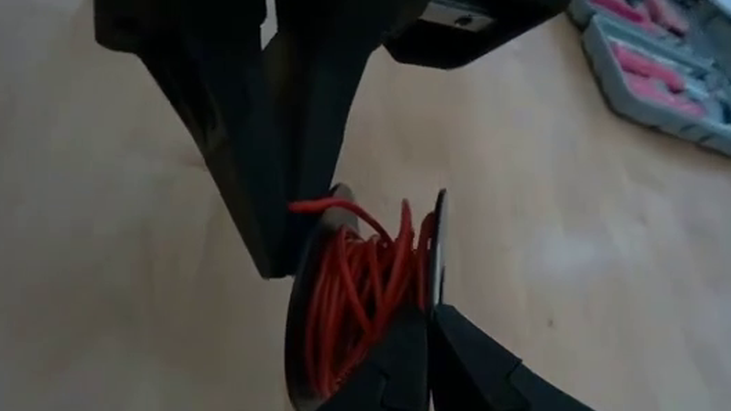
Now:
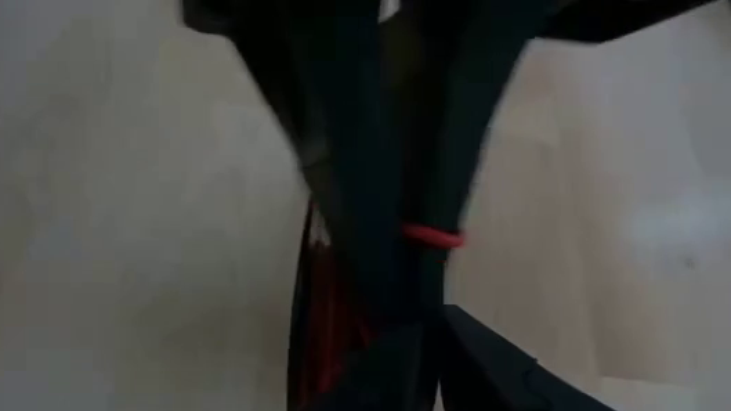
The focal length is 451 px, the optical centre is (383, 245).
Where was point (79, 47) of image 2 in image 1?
[16, 81]
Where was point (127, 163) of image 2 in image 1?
[64, 210]
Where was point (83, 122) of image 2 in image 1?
[17, 162]
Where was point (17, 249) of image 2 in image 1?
out of view
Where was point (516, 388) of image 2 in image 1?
on the gripper
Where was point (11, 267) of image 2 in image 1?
out of view
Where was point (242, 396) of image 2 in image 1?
out of view
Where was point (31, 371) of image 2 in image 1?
out of view
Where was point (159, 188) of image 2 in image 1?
[96, 238]
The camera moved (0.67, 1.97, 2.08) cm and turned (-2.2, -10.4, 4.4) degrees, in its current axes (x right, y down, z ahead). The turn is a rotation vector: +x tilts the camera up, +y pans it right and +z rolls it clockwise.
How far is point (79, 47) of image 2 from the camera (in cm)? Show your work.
In image 1: (16, 81)
Lens distortion: small
Corrected for the turn = (16, 81) rotated by (2.2, 10.4, -4.4) degrees = (122, 105)
Parallax in y = 105 - 47 = 58 px
Pixels from centre = 105 - 245 = -140 px
Depth = (focal length * move down - pixels from centre * move ahead) / parallax = (451 * 1.97 - (-140) * 2.08) / 58 = (888.47 - (-291.2)) / 58 = 1179.67 / 58 = 20.3 cm
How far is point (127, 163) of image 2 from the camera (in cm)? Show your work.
In image 1: (64, 210)
Lens distortion: small
Corrected for the turn = (64, 210) rotated by (2.2, 10.4, -4.4) degrees = (171, 216)
Parallax in y = 216 - 163 = 53 px
Pixels from centre = 216 - 245 = -29 px
Depth = (focal length * move down - pixels from centre * move ahead) / parallax = (451 * 1.97 - (-29) * 2.08) / 53 = (888.47 - (-60.32)) / 53 = 948.79 / 53 = 17.9 cm
